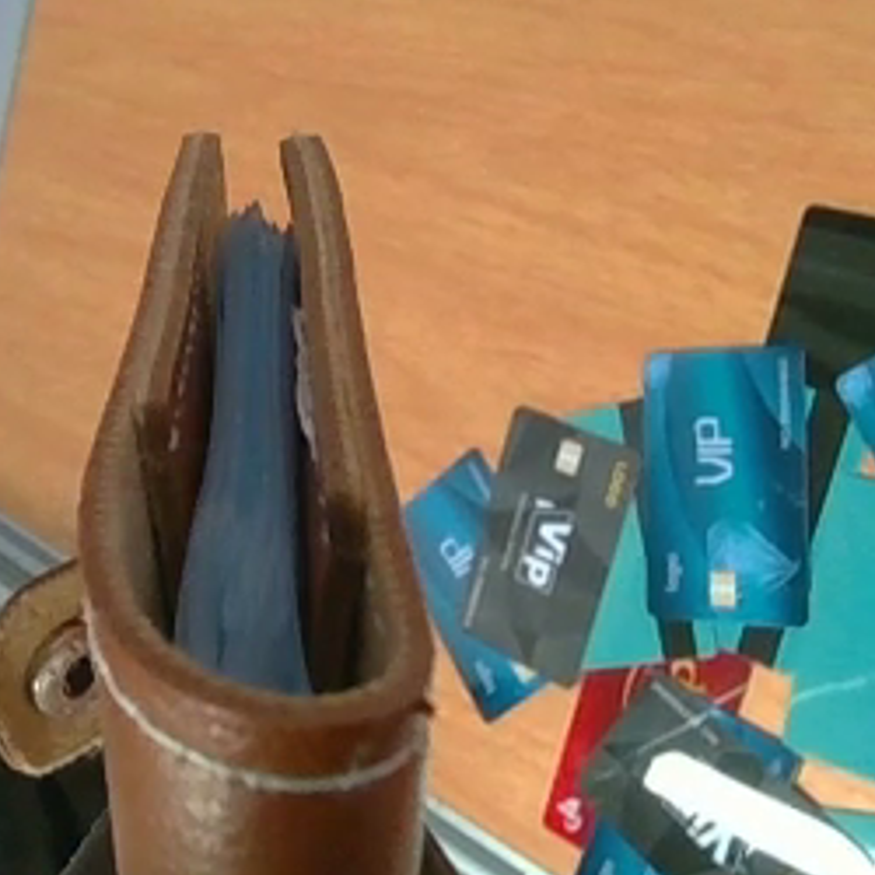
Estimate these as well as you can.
Suppose someone pokes the red VIP card located at (722, 677) so it slides right in the picture; does it go toward the centre or away from the centre of the frame?
away from the centre
In the camera's view, which way would the black card located at (565, 484) need to slide to line up with the red VIP card located at (722, 677): right or left?
right
With scissors working down from the picture's top, which of the black card located at (565, 484) or the red VIP card located at (722, 677) do they reach first?
the black card
